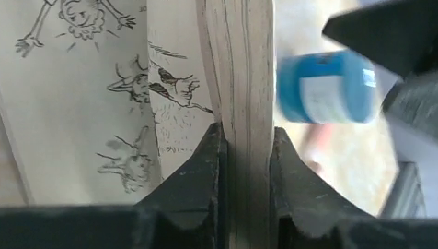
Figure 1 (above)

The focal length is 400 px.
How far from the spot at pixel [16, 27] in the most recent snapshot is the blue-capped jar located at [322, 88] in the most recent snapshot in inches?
I'd say 9.0 inches.
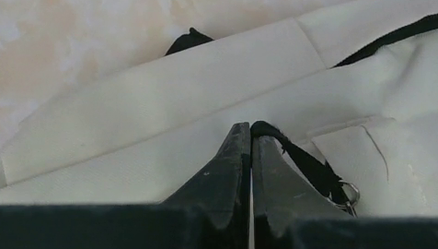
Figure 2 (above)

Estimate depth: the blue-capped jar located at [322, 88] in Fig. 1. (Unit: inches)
12.9 inches.
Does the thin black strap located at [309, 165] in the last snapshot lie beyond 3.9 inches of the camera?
yes
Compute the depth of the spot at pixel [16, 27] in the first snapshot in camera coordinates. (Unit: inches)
The spot at pixel [16, 27] in the first snapshot sits about 7.5 inches away.
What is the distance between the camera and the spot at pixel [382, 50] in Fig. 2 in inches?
Around 8.3 inches.
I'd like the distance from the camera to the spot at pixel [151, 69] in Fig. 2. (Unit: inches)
Maybe 8.8 inches.
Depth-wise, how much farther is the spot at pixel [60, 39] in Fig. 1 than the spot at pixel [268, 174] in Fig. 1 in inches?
Estimated 3.5 inches.
